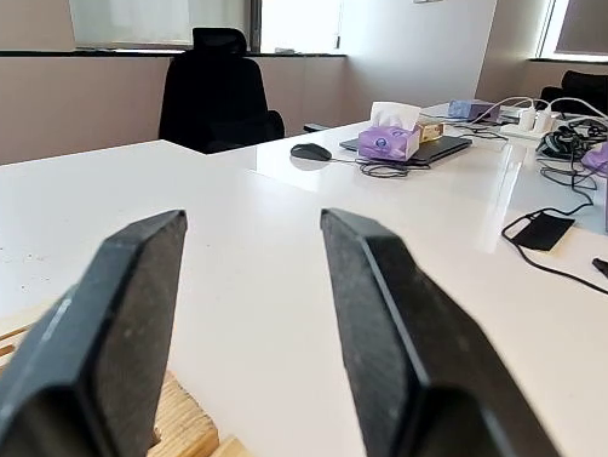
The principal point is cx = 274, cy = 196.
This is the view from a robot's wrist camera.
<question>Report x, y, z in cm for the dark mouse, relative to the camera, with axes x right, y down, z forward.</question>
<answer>(10.5, -10.8, 87.7)</answer>
